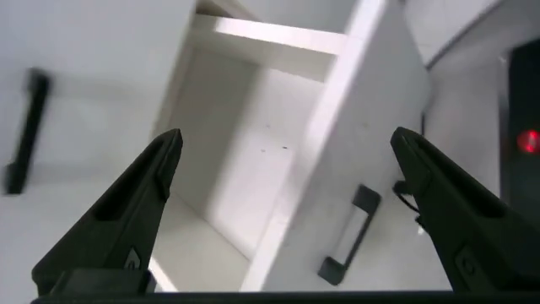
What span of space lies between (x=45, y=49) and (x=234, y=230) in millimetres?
344

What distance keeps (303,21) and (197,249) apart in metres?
0.374

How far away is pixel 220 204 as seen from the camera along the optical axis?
482 millimetres

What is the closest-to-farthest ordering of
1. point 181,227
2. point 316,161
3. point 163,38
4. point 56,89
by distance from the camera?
point 316,161
point 56,89
point 163,38
point 181,227

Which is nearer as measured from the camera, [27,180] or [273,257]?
[273,257]

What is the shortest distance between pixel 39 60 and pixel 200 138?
322mm

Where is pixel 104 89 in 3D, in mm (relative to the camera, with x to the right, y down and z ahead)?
(-158, -67, 261)

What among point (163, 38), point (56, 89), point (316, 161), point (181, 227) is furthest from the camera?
point (181, 227)

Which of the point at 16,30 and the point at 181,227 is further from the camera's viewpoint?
the point at 181,227

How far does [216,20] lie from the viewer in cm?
33.0

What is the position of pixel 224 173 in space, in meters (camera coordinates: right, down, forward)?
(-0.079, 0.026, 0.489)

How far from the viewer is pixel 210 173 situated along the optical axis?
1.666 ft

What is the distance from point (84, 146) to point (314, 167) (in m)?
0.228

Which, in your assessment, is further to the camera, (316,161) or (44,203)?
(44,203)

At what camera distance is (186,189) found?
0.538 metres

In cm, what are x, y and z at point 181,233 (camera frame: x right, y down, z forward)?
(-13.8, 11.8, 43.4)

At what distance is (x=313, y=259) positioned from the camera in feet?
0.839

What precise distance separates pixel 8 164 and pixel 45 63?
3.64 inches

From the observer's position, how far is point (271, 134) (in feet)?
1.469

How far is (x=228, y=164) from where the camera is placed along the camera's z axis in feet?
1.597

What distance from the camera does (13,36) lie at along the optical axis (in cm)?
20.6

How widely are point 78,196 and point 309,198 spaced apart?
0.792 feet

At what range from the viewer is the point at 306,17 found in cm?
40.5
